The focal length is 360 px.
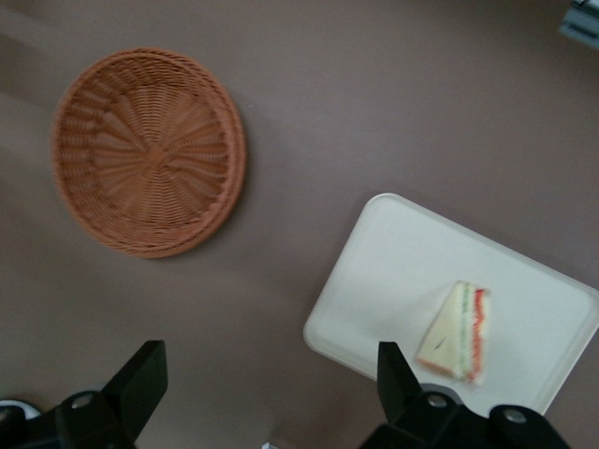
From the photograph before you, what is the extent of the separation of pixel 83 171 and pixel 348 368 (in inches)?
20.13

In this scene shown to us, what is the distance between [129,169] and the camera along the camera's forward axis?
0.56 meters

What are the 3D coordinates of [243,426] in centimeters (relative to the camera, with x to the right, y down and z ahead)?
(-9.6, 32.4, 59.5)

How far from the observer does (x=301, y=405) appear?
0.58 meters

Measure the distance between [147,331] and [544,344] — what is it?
61.7cm

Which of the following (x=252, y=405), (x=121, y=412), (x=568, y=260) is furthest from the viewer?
(x=252, y=405)

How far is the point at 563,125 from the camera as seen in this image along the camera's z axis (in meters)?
0.51

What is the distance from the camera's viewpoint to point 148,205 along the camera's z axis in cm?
56.1

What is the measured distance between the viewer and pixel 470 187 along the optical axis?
0.53 meters

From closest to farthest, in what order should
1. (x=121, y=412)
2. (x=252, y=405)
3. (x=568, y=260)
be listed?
(x=121, y=412) < (x=568, y=260) < (x=252, y=405)

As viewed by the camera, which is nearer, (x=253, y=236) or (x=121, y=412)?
(x=121, y=412)

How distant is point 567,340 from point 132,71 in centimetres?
74.7

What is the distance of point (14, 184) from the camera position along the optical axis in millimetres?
594

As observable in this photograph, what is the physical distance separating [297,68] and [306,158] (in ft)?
0.43

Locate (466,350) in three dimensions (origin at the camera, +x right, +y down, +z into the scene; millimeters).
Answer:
(248, 183, 545)

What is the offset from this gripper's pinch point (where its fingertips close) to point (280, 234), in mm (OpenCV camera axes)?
(-21, -45, 396)

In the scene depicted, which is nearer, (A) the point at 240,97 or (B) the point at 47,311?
(A) the point at 240,97

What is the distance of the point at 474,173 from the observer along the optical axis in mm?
524

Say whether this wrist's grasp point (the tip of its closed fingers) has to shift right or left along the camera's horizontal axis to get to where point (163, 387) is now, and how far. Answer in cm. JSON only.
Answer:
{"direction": "left", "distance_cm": 4.6}

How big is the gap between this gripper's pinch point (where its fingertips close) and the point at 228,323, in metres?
0.44

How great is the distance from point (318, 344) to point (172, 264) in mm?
264

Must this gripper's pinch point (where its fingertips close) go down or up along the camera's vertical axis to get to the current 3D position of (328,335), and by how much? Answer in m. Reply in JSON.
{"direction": "down", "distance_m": 0.112}

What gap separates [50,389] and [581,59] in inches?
38.27

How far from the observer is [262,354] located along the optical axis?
58.0 cm

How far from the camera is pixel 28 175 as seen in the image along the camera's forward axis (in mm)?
590

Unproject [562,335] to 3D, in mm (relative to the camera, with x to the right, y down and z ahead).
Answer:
(383, 156, 532)

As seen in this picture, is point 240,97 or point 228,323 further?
point 228,323
